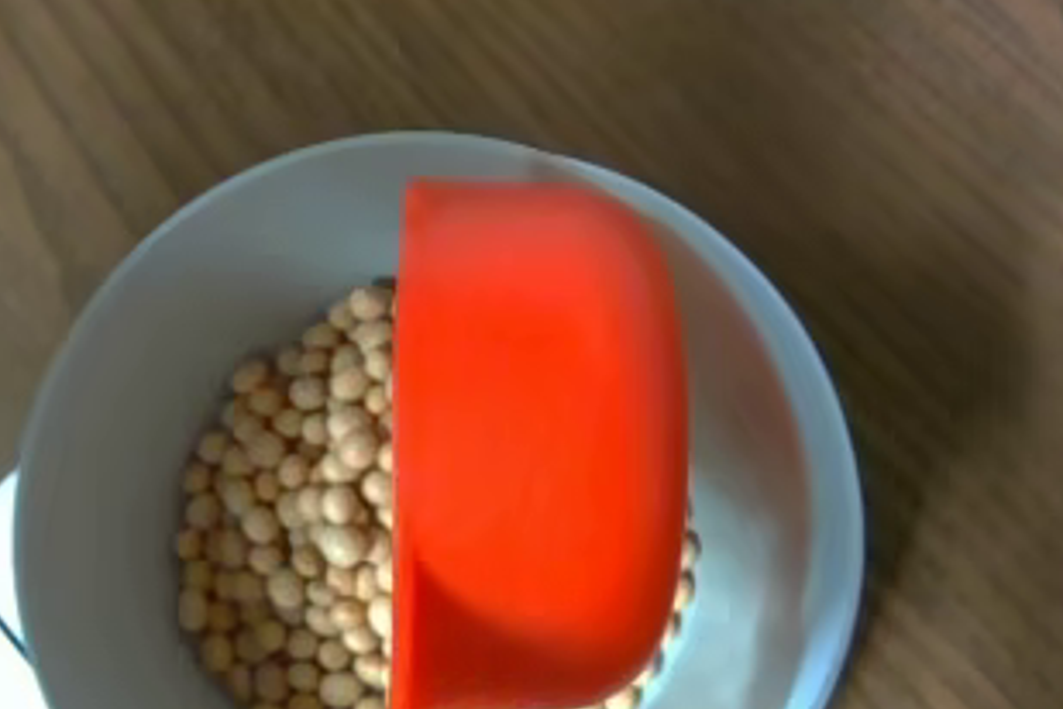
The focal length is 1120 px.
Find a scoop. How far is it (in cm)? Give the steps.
Position in the image: (541, 394)
Endpoints: (394, 534), (679, 539)
Size in pixels = √((679 - 394)² + (539 - 534)²) = 285 px
Physical size ≈ 2.8 cm
Distance from the camera = focal length · physical size / size in pixels = 1120 · 2.8 / 285 = 11.0 cm
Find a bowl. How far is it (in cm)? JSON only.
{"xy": [228, 280], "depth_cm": 18.8}
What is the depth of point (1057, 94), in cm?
23.0
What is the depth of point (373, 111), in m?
0.256
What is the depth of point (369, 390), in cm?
19.5
